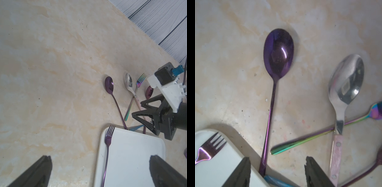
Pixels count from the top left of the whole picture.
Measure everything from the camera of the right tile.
The sideways and vertical offset from the gripper's axis to the pink handle at (336, 156) is 8.2 centimeters to the right and 5.4 centimeters down.
Depth-wise, along the approach, the long purple spoon at (279, 53) lies in front of the fingers by 7.6 centimeters.
To point right at the long purple spoon at (279, 53), I need to shift 0.2 centimeters to the left and 7.3 centimeters up.
Relative to the end effector, the purple fork at (209, 150) falls on the left.
